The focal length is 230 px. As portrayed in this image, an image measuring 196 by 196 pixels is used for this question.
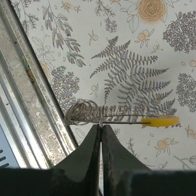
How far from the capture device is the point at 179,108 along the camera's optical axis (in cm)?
31.3

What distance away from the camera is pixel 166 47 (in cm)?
31.7

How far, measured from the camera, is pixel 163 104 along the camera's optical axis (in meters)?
0.316

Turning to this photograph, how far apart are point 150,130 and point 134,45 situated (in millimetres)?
123

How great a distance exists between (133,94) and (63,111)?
10.5 cm

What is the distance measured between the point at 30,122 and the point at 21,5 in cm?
17.7

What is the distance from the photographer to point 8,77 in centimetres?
34.3

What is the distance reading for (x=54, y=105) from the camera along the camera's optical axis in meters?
0.334

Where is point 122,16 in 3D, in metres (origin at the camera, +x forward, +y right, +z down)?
(0.324, 0.036, -0.116)

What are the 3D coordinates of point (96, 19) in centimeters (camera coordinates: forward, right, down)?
(32.9, -0.2, -11.3)

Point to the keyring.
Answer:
[83,113]

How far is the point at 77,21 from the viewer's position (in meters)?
0.332

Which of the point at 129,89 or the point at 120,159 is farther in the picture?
the point at 129,89

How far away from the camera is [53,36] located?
33.5cm

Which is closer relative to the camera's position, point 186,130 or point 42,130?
point 186,130

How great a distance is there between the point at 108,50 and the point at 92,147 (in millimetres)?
243

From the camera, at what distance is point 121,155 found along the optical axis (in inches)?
3.59

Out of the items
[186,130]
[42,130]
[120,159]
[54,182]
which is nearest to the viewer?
[54,182]
